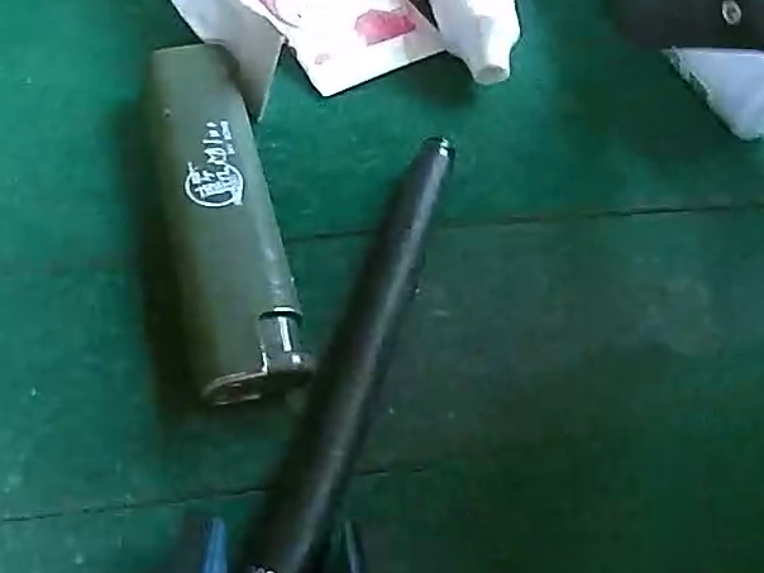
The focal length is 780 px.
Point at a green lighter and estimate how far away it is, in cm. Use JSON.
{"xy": [240, 309], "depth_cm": 13.3}
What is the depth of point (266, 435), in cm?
13.5
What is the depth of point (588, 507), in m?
0.13
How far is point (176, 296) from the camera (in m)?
0.14
